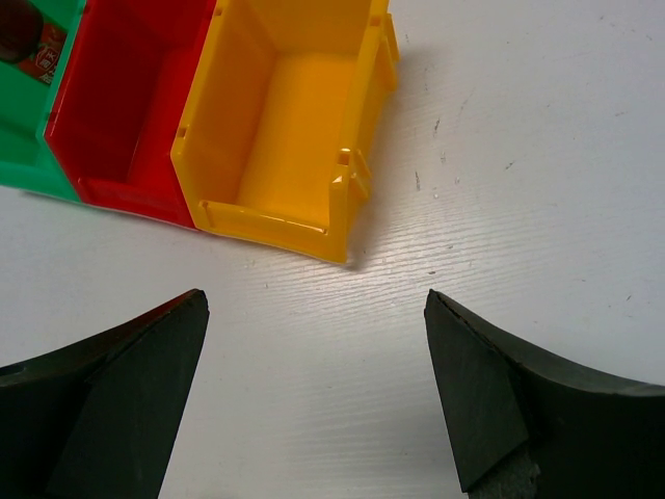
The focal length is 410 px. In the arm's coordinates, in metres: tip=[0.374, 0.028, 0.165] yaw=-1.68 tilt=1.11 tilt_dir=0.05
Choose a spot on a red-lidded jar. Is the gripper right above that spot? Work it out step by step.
Red-lidded jar: at (31, 38)
Where the gripper would land: (385, 320)
Offset right in the image ≈ -0.252 m
Offset up in the image ≈ 0.210 m
Image right, in the arm's axes = (cos(yaw), sin(yaw)) = (cos(-1.68), sin(-1.68)) = (-0.109, -0.994)
Image up, in the arm's axes = (-sin(yaw), cos(yaw)) = (0.994, -0.109)
Move = offset right × image right + offset up × image up = -0.252 × (-0.109, -0.994) + 0.210 × (0.994, -0.109) = (0.236, 0.228) m
New position = tip + move = (0.374, 0.028) + (0.236, 0.228) = (0.610, 0.256) m
Length of the move = √(0.236² + 0.228²) = 0.328 m
Lined up (within 0.02 m)? 0.328 ≥ 0.02, so no
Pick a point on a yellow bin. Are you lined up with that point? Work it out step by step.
Yellow bin: at (296, 77)
Where the gripper would land: (385, 320)
Offset right in the image ≈ -0.068 m
Offset up in the image ≈ 0.199 m
Image right, in the arm's axes = (cos(yaw), sin(yaw)) = (cos(-1.68), sin(-1.68)) = (-0.109, -0.994)
Image up, in the arm's axes = (-sin(yaw), cos(yaw)) = (0.994, -0.109)
Move = offset right × image right + offset up × image up = -0.068 × (-0.109, -0.994) + 0.199 × (0.994, -0.109) = (0.205, 0.046) m
New position = tip + move = (0.374, 0.028) + (0.205, 0.046) = (0.579, 0.074) m
Length of the move = √(0.205² + 0.046²) = 0.210 m
Lined up (within 0.02 m)? 0.210 ≥ 0.02, so no
